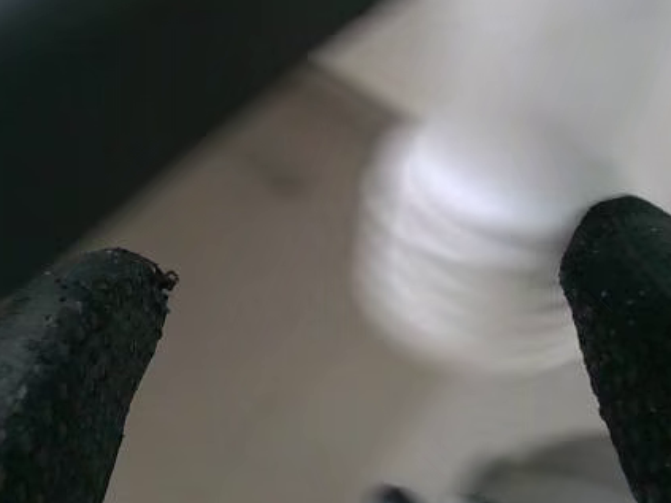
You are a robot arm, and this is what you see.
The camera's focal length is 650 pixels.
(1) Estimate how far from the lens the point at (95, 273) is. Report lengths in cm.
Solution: 8.3 cm
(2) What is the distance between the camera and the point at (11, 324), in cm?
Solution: 7.0 cm
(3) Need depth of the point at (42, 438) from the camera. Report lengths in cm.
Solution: 6.3 cm
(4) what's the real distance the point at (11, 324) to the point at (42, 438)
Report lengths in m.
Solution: 0.014 m
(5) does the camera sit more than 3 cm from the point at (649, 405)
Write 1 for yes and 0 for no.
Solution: 1
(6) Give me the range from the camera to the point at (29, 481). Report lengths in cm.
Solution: 6.1 cm
